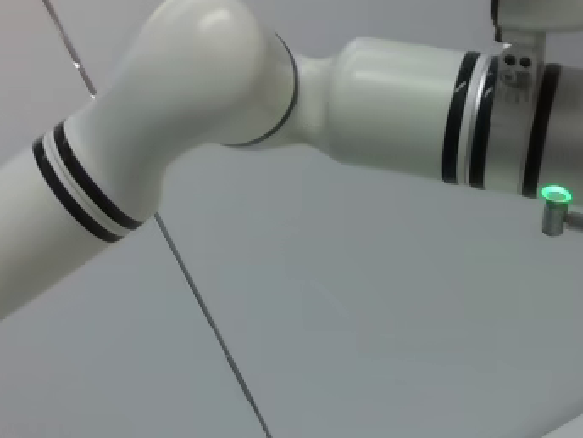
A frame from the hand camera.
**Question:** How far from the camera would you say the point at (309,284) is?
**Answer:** 93.5 centimeters

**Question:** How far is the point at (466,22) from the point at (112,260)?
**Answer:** 40.4 centimeters

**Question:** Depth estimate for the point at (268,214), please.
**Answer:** 93.3 centimeters

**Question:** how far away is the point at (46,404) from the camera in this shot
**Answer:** 88.1 centimeters

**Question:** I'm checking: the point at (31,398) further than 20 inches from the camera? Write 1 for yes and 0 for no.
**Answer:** 1

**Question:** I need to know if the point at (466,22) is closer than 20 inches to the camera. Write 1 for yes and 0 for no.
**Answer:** 0

